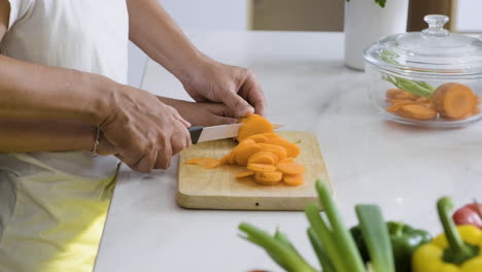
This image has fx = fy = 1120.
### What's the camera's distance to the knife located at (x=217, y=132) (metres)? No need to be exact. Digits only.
1.64

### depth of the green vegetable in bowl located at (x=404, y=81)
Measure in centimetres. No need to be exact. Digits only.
174

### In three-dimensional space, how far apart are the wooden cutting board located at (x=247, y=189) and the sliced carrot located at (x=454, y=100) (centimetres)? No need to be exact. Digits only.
42

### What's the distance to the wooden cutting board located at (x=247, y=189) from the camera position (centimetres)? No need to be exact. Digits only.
149

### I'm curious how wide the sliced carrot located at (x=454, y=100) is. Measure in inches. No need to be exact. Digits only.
2

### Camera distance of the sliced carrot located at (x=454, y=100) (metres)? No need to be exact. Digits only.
1.73

